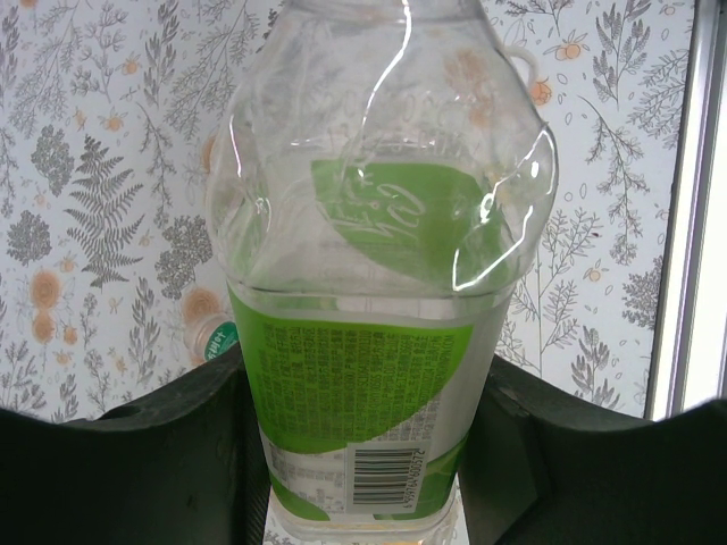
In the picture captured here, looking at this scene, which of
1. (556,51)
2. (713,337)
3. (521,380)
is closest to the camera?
(521,380)

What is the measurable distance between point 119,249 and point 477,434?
445 mm

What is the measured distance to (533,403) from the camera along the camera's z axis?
0.268 ft

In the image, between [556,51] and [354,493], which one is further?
[556,51]

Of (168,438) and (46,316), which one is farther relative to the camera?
(46,316)

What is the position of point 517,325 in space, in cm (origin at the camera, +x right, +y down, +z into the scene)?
(12.4, 4.1, 34.8)

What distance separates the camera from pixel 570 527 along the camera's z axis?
0.200ft

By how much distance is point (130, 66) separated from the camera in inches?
17.38

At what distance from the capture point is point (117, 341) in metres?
0.450

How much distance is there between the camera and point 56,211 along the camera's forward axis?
469 mm

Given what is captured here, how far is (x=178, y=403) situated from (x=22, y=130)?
55.4 centimetres

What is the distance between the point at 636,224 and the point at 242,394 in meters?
0.329

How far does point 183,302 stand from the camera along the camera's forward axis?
16.86 inches

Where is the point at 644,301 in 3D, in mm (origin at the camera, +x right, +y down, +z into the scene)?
(210, 21, 324)

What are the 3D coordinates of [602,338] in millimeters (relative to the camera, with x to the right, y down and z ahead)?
(183, 49, 332)

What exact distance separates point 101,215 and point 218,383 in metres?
0.443

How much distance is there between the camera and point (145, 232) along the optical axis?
43.9cm

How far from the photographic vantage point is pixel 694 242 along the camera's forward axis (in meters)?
0.315

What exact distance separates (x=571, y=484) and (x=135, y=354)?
0.463 meters

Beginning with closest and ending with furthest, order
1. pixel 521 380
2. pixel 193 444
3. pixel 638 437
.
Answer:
pixel 638 437 → pixel 193 444 → pixel 521 380

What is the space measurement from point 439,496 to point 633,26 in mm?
368

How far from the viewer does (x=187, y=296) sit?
0.427 m
